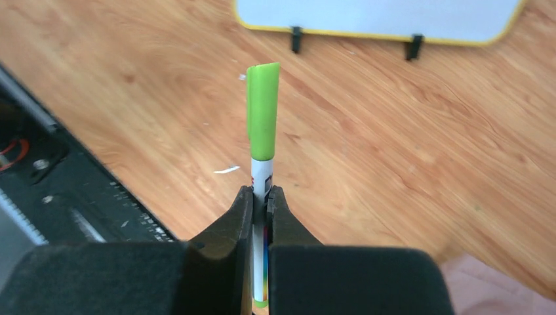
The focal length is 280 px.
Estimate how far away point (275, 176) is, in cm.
37.7
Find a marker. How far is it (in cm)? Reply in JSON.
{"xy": [263, 73], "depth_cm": 11.0}
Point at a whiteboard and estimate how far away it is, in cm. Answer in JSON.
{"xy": [456, 22], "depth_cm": 34.6}
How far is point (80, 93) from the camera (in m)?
0.424
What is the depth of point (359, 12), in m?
0.356
